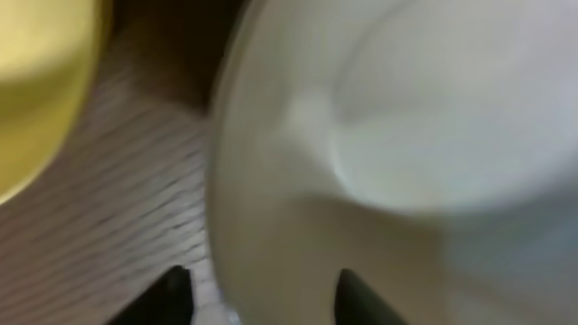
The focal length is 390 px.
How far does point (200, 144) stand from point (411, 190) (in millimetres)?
79

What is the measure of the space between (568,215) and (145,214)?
16.1 cm

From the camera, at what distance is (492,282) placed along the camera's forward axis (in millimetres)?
155

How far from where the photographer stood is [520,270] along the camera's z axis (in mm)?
156

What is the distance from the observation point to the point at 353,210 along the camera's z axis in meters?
0.143

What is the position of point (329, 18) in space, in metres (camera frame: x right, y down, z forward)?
(0.012, -0.044, 0.120)

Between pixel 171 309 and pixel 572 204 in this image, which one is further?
pixel 572 204

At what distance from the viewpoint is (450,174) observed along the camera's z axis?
5.83 inches

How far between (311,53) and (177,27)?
0.043 meters

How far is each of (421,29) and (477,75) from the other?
1.04 inches

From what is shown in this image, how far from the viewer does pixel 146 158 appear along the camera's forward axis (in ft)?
0.444

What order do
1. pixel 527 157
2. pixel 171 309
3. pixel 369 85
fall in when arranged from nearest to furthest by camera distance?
pixel 171 309, pixel 369 85, pixel 527 157

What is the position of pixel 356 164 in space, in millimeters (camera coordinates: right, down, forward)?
(23, 1, 140)

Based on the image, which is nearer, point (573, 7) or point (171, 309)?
point (171, 309)

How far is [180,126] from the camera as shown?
133mm

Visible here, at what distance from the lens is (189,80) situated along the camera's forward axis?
127 millimetres

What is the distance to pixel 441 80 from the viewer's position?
136 millimetres

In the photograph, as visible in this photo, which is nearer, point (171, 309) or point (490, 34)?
point (171, 309)

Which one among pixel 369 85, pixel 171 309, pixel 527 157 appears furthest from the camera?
pixel 527 157

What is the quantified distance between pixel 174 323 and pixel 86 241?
0.285 ft

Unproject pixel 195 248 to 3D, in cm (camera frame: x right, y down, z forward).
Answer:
(-3.7, 3.3, 15.1)

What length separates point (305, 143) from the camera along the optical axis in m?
0.129
